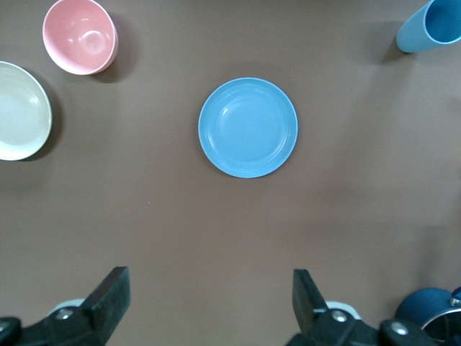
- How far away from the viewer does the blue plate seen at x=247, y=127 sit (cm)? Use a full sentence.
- The depth of the blue plate seen at x=247, y=127 is 57.6 centimeters.
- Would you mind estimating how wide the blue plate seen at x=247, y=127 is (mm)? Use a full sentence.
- The span of the blue plate seen at x=247, y=127 from edge to edge is 202 millimeters.
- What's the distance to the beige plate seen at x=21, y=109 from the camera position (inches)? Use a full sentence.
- The beige plate seen at x=21, y=109 is at a depth of 22.9 inches.
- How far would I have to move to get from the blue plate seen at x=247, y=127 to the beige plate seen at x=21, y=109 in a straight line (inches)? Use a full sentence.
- A straight line from the blue plate seen at x=247, y=127 to the beige plate seen at x=21, y=109 would be 18.8 inches long.
